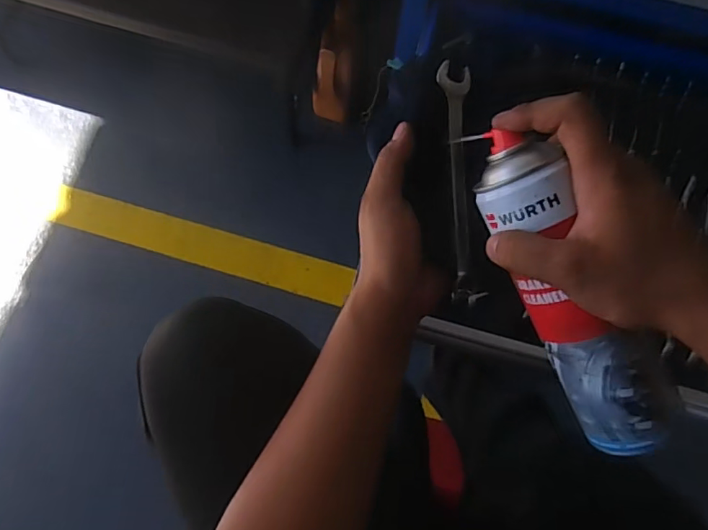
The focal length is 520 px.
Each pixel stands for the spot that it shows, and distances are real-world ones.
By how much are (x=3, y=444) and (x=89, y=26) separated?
3.592ft

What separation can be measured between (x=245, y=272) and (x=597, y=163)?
1.21 m

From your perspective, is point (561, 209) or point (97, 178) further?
point (97, 178)

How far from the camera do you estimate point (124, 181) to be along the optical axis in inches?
57.87

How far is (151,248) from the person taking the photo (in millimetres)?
1428

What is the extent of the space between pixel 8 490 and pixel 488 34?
59.70 inches

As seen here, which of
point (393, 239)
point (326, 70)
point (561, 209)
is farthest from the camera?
point (326, 70)

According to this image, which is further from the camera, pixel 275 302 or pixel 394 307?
pixel 275 302

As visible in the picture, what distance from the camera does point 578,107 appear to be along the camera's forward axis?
0.933ft

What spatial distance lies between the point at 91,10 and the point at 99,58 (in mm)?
128

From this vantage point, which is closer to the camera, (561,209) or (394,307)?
(561,209)

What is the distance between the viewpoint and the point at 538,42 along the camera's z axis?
60.7 cm

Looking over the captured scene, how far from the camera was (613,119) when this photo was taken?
0.60 metres

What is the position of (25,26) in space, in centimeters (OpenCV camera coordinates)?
(-84.0, -61.1, 132.1)

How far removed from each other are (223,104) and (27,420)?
100.3cm

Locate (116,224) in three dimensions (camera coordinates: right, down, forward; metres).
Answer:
(-0.644, -0.110, 1.399)

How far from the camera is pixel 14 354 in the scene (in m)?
1.32

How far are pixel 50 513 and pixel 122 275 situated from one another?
658 mm

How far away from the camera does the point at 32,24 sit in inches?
51.50

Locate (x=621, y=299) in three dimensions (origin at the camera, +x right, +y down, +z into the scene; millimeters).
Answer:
(141, 18, 272)

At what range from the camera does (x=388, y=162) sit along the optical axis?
36.8 centimetres

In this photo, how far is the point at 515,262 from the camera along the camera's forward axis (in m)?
0.29

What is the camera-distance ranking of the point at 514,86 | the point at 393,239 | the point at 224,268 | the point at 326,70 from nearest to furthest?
the point at 393,239 → the point at 514,86 → the point at 326,70 → the point at 224,268
